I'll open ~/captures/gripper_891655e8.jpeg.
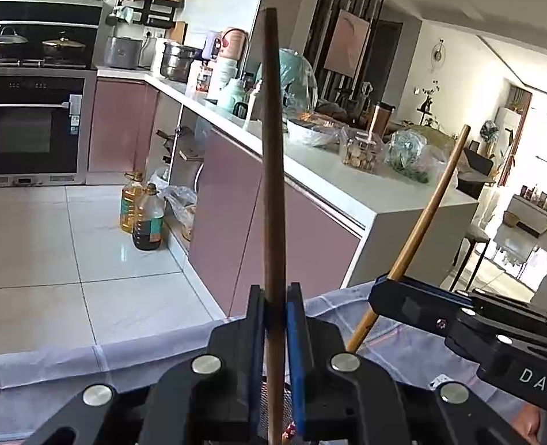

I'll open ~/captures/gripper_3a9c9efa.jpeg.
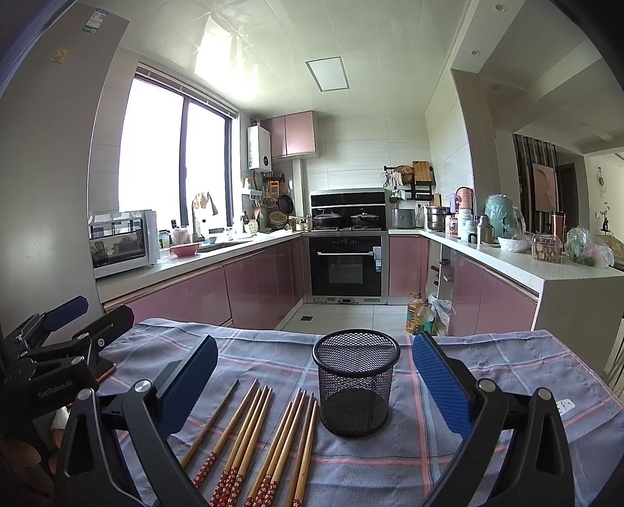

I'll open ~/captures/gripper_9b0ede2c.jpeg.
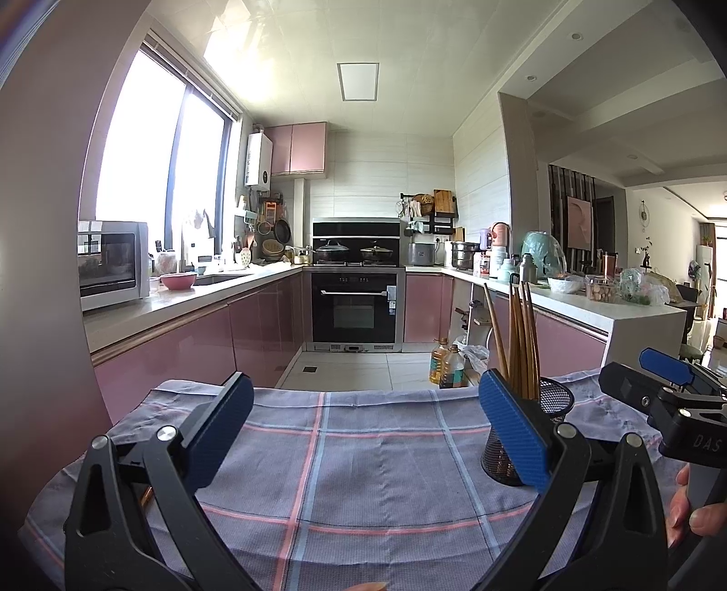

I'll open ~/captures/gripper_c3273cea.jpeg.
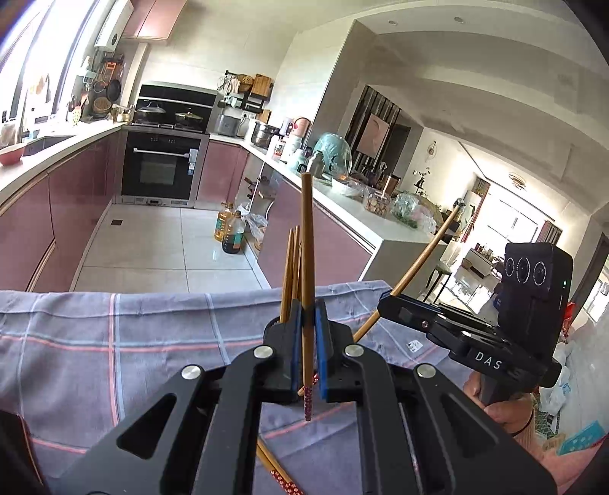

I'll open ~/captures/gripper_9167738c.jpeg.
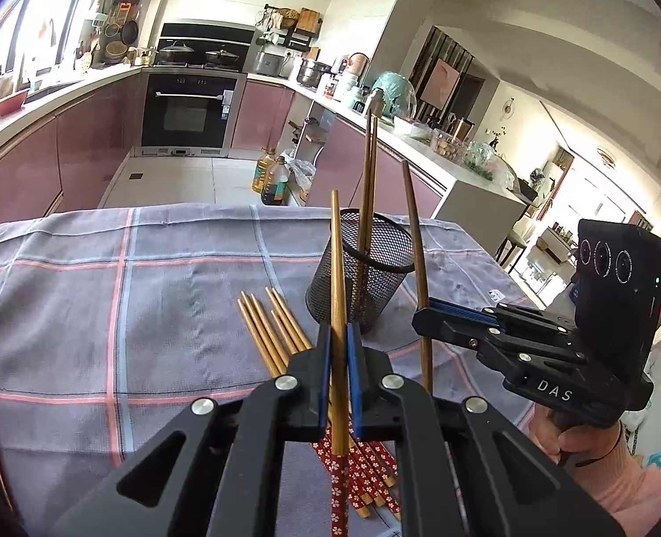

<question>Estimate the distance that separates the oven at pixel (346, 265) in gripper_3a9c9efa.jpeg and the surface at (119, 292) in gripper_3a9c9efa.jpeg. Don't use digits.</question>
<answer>Two hundred nine centimetres.</answer>
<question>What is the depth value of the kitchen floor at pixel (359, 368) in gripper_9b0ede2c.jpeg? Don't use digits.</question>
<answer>Two hundred eighteen centimetres.</answer>
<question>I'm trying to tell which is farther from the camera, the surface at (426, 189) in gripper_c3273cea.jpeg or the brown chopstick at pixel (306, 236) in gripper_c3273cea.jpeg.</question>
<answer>The surface at (426, 189) in gripper_c3273cea.jpeg.</answer>
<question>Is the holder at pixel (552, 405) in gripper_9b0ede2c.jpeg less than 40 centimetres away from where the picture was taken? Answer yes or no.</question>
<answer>Yes.</answer>
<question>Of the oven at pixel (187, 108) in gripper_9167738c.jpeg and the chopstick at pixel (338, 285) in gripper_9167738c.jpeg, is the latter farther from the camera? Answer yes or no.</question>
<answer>No.</answer>
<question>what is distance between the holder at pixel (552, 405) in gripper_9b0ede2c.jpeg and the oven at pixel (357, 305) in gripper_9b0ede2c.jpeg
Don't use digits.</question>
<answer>Two hundred twenty-two centimetres.</answer>
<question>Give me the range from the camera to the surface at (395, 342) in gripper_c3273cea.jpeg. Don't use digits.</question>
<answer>Forty-three centimetres.</answer>
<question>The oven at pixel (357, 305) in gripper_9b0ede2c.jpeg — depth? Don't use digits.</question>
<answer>Two hundred forty-four centimetres.</answer>
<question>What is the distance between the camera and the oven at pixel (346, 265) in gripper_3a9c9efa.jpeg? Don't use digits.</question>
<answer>Two hundred forty-three centimetres.</answer>
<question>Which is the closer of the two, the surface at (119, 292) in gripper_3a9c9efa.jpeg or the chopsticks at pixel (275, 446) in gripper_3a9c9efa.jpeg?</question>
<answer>The chopsticks at pixel (275, 446) in gripper_3a9c9efa.jpeg.</answer>
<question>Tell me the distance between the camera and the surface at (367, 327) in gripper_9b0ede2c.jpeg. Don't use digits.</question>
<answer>Two hundred forty-eight centimetres.</answer>
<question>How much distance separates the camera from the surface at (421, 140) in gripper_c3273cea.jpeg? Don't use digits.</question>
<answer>Three hundred ninety-nine centimetres.</answer>
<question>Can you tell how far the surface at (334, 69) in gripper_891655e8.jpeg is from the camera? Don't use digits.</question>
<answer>Three hundred forty-eight centimetres.</answer>
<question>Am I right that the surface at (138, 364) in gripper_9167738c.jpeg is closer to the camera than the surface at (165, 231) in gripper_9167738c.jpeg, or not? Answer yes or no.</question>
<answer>Yes.</answer>
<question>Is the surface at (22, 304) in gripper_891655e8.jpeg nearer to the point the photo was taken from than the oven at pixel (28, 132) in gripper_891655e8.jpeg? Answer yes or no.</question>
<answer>Yes.</answer>
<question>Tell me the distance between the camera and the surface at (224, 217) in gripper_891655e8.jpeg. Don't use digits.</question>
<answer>One hundred twenty-eight centimetres.</answer>
